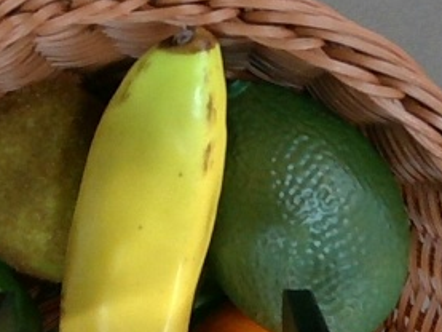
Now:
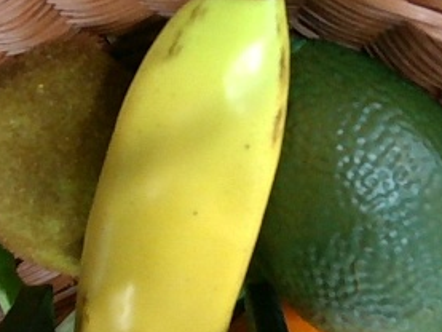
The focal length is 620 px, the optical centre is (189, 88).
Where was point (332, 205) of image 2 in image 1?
[270, 221]
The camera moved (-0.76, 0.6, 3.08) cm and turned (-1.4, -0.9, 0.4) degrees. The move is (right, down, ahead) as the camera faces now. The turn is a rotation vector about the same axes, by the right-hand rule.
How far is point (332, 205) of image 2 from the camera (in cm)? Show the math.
Same point in image 1: (270, 221)
Lens distortion: small
With the camera's turn undone = (270, 221) rotated by (1.4, 0.9, -0.4) degrees = (280, 205)
Shift in x = 280 - 332 = -52 px
Pixels from centre = 280 - 189 = 91 px
Depth = (focal length * move right - pixels from centre * move ahead) / shift = (620 * (-0.76) - 91 * 3.08) / (-52) = (-471.2 - 280.28) / (-52) = -751.48 / (-52) = 14.5 cm
